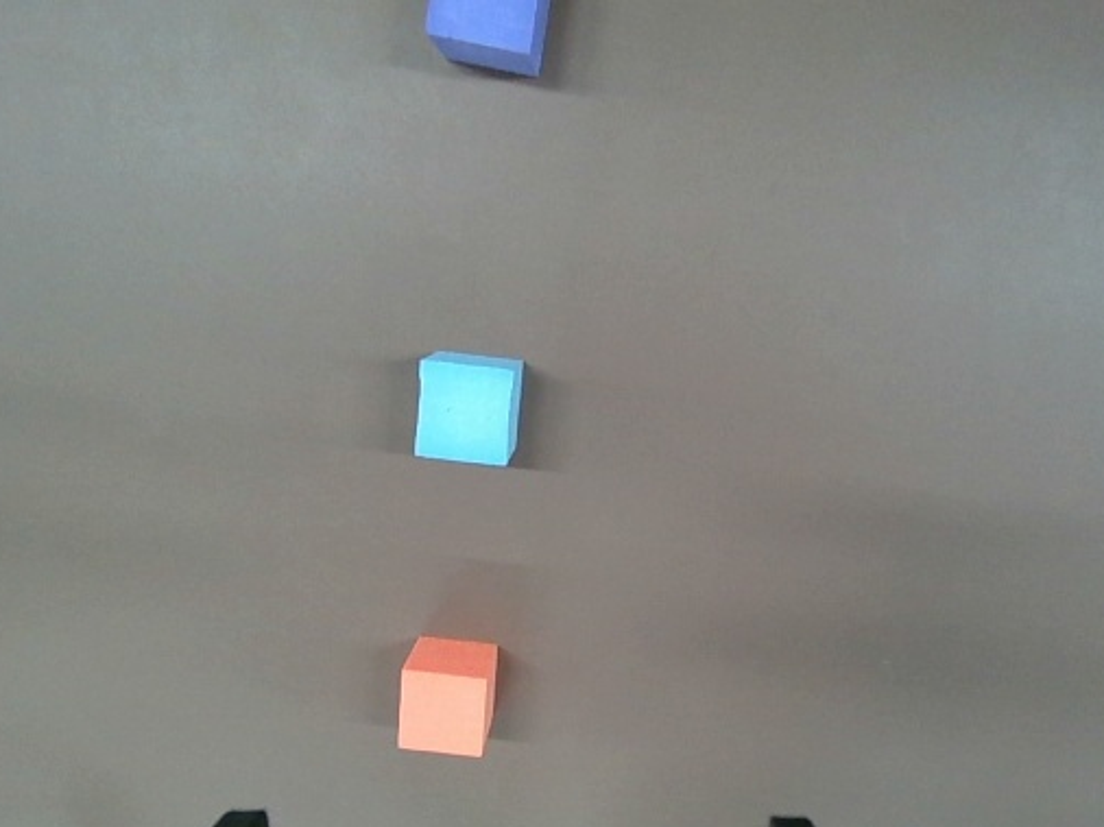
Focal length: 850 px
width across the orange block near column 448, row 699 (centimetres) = 6.5
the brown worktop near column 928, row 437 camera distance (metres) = 0.586
